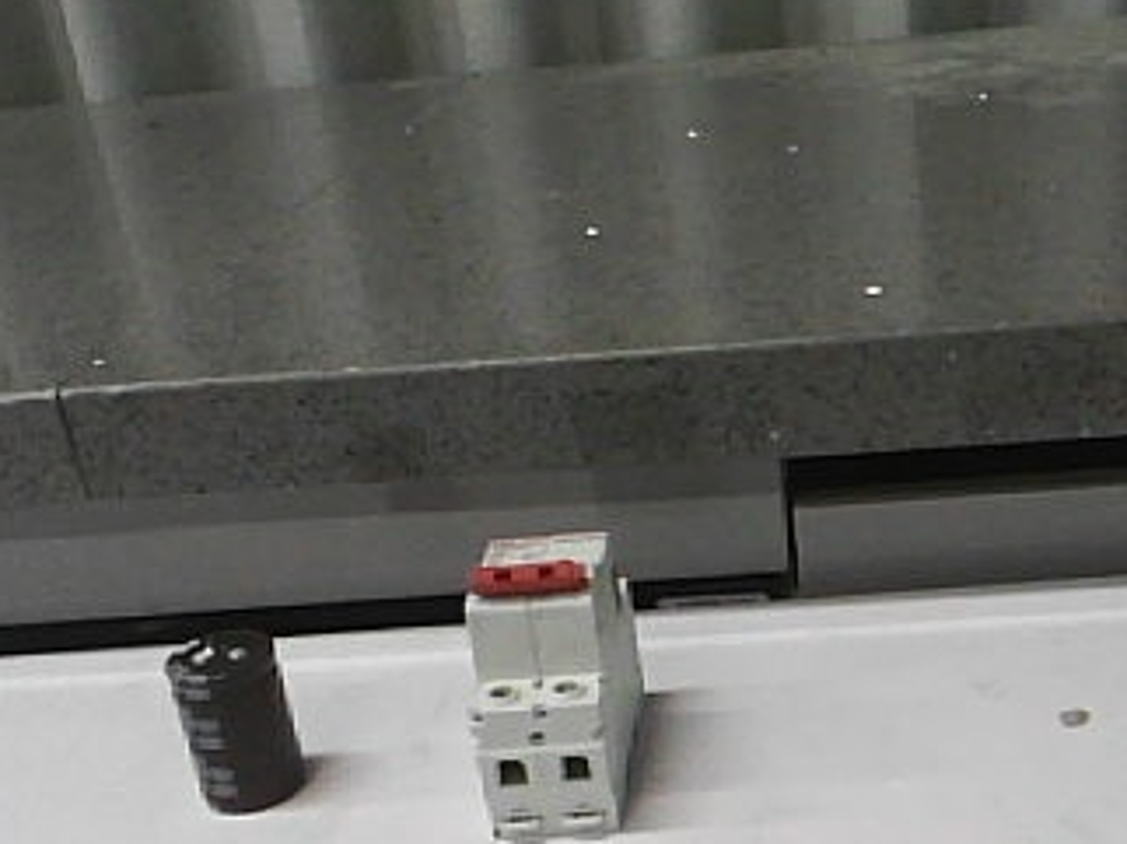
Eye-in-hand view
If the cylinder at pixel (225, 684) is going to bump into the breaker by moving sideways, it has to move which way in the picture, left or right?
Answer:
right
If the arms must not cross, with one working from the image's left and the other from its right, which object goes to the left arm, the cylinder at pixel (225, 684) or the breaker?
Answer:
the cylinder
